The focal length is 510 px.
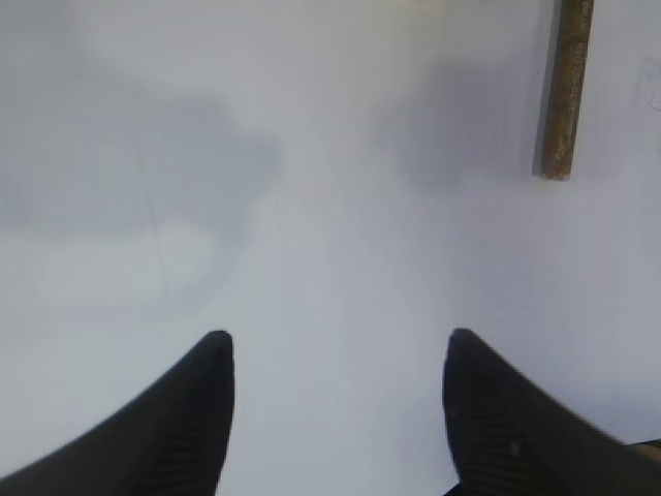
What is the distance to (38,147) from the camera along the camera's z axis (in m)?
0.239

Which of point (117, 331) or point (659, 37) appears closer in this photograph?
point (117, 331)

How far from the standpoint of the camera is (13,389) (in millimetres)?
248

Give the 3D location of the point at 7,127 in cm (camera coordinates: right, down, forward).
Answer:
(-14.9, -4.8, 23.7)

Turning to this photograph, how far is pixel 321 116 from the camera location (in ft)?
0.834

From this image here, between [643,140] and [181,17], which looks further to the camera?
[643,140]

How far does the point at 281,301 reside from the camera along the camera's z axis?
0.261 m

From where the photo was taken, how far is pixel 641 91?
10.80 inches

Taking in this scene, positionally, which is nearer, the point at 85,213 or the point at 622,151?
the point at 85,213

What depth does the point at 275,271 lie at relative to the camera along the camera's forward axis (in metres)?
0.259

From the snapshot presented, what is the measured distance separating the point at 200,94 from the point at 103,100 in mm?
45

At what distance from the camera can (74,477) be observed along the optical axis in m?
0.065

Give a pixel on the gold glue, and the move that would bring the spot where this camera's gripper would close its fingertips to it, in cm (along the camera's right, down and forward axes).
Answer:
(566,84), offset (11.6, -10.6, 13.8)

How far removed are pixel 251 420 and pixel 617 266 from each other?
0.215 m

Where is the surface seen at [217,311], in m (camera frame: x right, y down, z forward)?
(-0.057, 0.040, 0.257)

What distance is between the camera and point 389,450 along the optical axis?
0.276m

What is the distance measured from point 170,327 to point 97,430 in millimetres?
182

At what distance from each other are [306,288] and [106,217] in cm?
10.3
